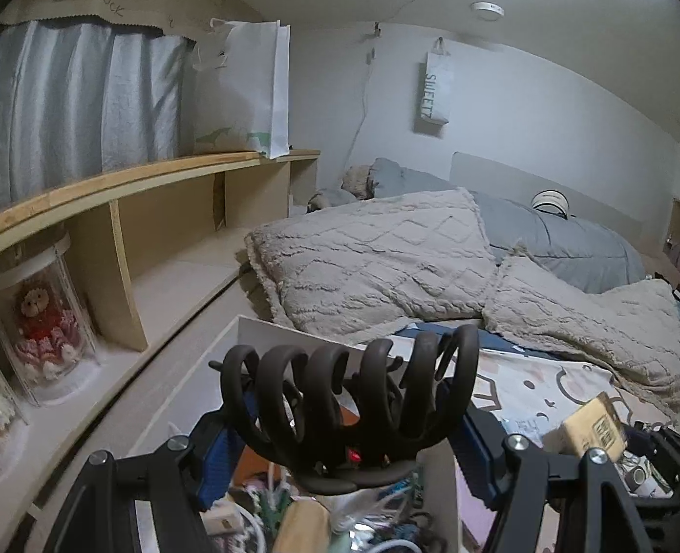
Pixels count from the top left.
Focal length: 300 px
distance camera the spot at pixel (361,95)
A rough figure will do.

Somewhere near 1094 millimetres.

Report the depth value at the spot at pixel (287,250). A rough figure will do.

Somewhere near 610 millimetres.

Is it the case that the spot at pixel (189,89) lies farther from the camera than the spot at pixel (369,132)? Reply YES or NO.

NO

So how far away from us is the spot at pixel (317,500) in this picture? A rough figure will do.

213 millimetres.

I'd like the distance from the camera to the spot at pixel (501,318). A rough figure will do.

623 millimetres or so.

